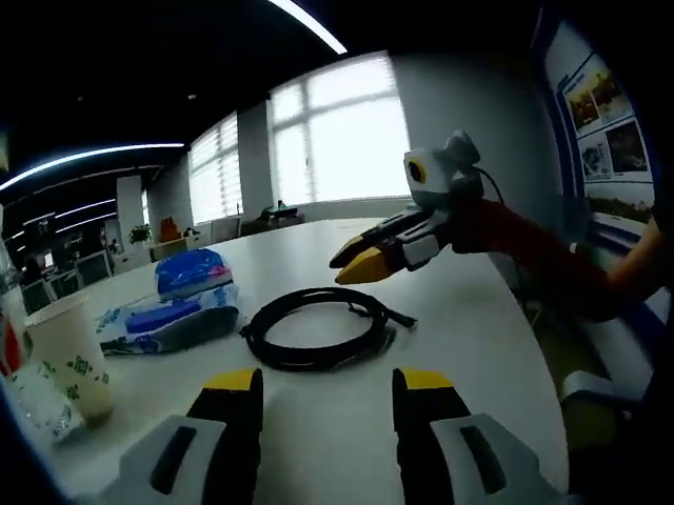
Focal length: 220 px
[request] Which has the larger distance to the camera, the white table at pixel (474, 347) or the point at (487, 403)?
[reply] white table at pixel (474, 347)
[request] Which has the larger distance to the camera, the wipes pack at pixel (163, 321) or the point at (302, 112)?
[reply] point at (302, 112)
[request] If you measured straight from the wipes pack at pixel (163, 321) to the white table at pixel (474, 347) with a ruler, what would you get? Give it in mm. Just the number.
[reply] 301
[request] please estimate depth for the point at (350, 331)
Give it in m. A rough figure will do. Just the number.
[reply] 0.20
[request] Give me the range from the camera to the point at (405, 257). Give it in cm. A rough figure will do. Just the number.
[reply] 20
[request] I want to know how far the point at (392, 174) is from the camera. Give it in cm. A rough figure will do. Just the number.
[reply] 229
